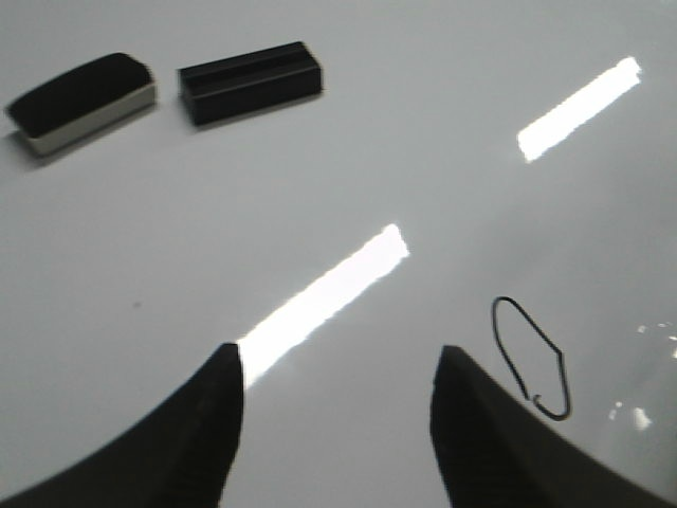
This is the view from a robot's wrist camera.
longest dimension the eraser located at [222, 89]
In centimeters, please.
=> Roughly 12.5 centimeters at its longest.
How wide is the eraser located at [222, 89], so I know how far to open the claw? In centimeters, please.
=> I'd say 5.2 centimeters.
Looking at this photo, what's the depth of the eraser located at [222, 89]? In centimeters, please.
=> About 45.3 centimeters from the camera.
